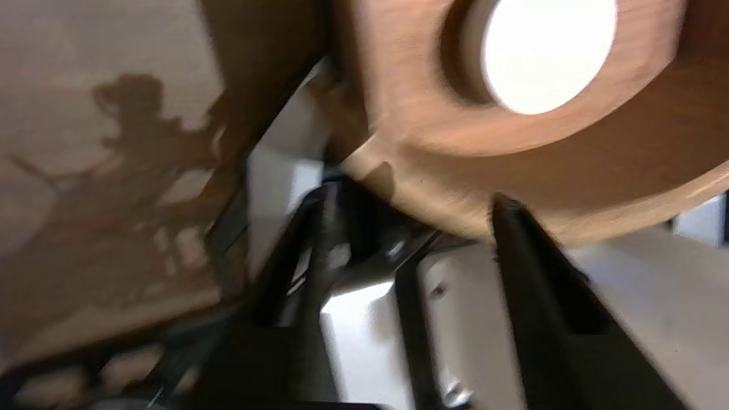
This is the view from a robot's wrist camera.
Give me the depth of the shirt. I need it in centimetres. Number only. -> can't see any shirt
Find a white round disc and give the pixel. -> (541, 37)
